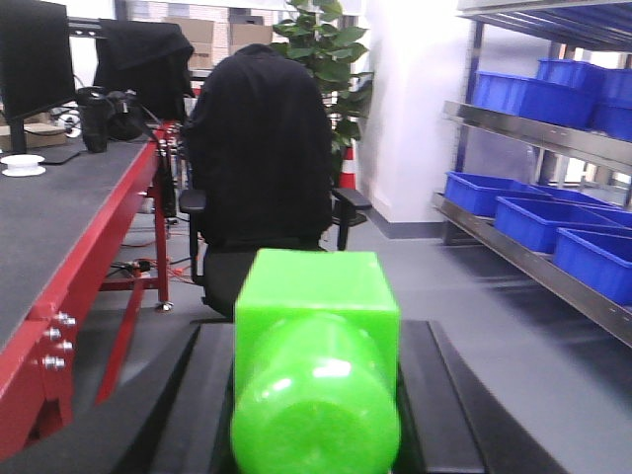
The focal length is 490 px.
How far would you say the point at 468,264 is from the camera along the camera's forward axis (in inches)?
111.68

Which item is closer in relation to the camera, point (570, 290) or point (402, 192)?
point (570, 290)

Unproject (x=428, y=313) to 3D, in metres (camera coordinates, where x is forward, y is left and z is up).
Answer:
(2.294, -0.580, -0.459)

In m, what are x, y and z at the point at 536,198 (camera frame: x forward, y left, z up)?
(2.548, -1.205, 0.086)

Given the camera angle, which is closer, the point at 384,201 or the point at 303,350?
the point at 303,350

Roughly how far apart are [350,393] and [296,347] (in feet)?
0.04

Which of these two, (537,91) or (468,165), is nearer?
(537,91)

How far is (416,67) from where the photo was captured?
112.03 inches

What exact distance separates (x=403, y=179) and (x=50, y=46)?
208.1 centimetres

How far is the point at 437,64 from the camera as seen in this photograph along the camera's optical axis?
2846mm

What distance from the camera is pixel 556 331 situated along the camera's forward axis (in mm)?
2211

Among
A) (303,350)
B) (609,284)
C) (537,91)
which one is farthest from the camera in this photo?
(537,91)

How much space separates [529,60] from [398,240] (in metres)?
1.30

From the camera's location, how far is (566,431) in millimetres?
1636

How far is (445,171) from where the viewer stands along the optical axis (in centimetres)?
304.1

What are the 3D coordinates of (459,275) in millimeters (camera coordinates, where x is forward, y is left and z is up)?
(2690, -854, -327)

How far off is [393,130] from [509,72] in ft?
2.38

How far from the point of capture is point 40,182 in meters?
1.35

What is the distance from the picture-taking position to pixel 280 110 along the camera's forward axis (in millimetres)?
1853

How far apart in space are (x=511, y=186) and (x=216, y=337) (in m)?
3.09

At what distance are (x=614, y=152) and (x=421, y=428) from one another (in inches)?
77.85

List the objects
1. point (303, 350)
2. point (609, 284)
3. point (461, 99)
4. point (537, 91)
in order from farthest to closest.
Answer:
point (461, 99)
point (537, 91)
point (609, 284)
point (303, 350)

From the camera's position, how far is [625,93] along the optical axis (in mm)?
2198
